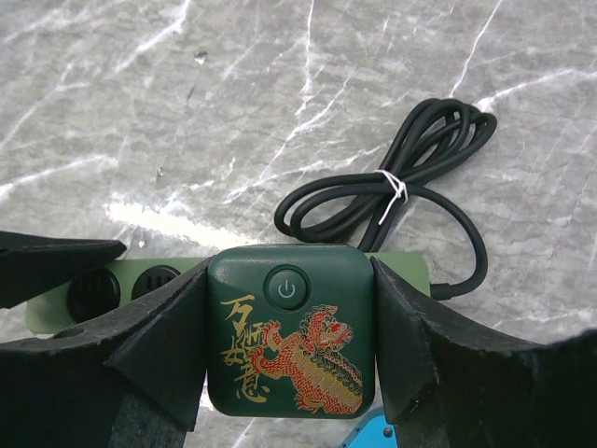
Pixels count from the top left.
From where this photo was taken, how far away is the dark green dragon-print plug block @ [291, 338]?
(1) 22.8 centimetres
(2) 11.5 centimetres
2
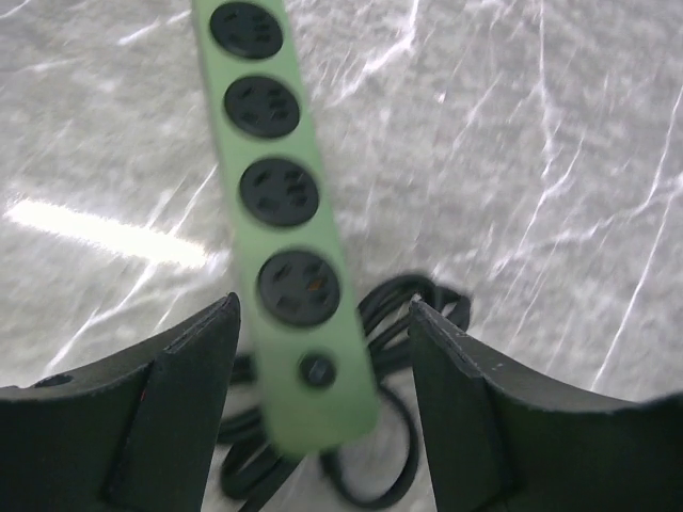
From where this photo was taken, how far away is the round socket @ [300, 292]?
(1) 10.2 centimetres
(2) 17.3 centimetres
2
